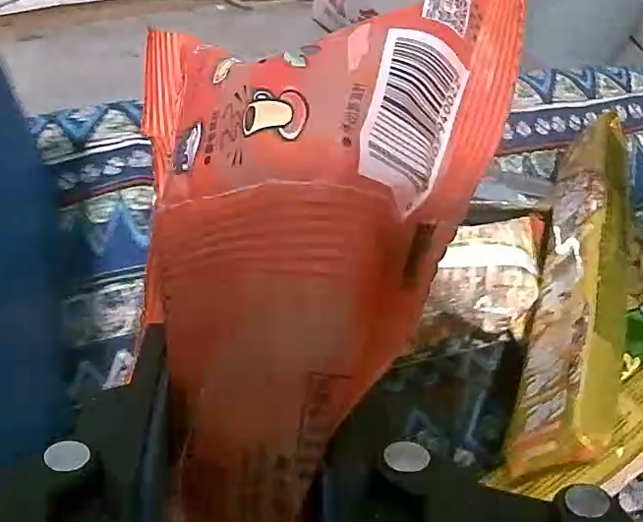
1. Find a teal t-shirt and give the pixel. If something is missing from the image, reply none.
none
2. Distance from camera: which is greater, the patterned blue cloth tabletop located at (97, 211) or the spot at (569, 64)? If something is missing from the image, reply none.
spot at (569, 64)
